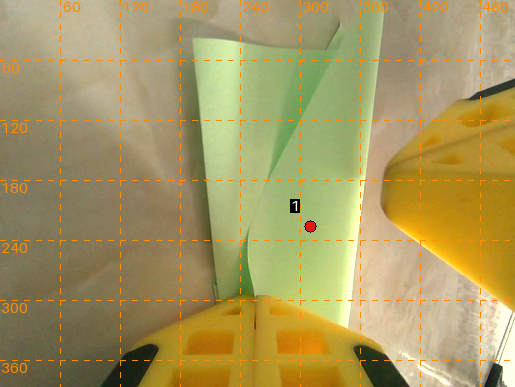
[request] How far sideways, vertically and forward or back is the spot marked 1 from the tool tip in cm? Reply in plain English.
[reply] The move that takes the tool tip to the spot marked 1, in its own frame, is 1.7 cm right, 1.9 cm up and 1.7 cm forward.
